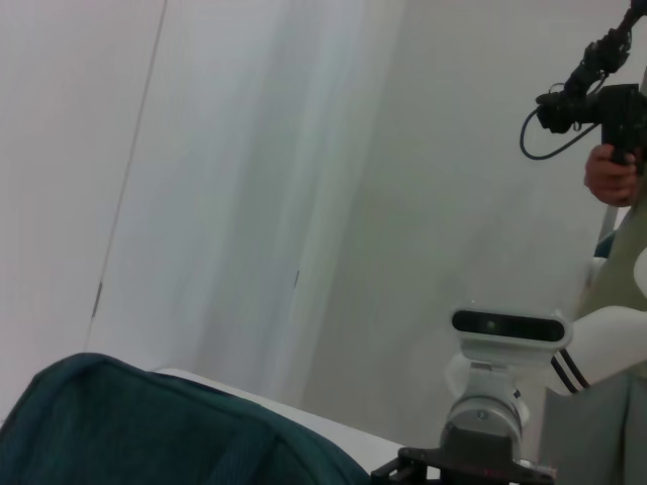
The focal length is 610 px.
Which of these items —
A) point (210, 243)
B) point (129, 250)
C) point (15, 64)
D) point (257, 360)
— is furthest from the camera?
point (257, 360)

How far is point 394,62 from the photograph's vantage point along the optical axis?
1.735 m

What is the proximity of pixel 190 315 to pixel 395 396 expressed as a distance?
0.993 metres

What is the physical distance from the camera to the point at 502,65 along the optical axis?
67.14 inches

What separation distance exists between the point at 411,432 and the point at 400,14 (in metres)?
1.182

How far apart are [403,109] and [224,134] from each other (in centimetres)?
94.6

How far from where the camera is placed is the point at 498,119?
5.644ft

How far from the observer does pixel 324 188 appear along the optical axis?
1437 mm

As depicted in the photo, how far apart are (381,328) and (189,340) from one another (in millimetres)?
907

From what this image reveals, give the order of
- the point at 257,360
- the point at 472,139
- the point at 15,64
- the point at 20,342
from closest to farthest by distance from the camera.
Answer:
the point at 15,64 < the point at 20,342 < the point at 257,360 < the point at 472,139

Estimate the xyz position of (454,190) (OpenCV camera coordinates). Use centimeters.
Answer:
(38.9, -15.6, 175.1)

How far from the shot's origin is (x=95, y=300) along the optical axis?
2.371ft

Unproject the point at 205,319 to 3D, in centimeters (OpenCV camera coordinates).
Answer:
(-18.5, 12.4, 102.5)

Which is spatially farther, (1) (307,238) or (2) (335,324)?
(2) (335,324)

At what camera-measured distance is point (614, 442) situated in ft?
3.028

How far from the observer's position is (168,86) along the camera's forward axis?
74.0cm

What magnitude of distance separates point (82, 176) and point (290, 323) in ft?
2.972

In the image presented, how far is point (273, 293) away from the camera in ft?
4.294

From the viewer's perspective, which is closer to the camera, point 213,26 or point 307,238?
point 213,26

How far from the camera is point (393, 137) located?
5.759 feet

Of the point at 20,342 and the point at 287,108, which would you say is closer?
the point at 20,342

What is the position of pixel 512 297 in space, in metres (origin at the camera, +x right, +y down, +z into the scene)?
(0.552, 0.149, 1.754)

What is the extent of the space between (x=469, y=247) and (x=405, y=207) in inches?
8.36
